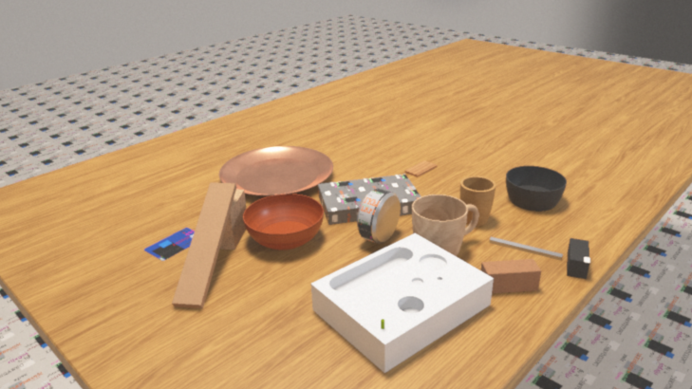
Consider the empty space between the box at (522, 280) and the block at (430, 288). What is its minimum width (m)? 0.013
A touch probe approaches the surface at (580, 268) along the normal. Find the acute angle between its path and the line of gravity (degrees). 90
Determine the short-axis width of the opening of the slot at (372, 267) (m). 0.036
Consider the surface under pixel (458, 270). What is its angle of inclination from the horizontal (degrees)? 0
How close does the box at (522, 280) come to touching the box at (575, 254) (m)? 0.053
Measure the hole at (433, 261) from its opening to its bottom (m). 0.007
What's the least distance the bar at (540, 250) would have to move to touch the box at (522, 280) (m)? 0.065
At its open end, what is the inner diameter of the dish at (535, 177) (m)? 0.100
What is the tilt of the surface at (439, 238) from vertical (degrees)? 4
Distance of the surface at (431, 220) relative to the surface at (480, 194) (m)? 0.134
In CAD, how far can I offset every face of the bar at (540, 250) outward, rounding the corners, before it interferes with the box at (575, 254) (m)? 0.007
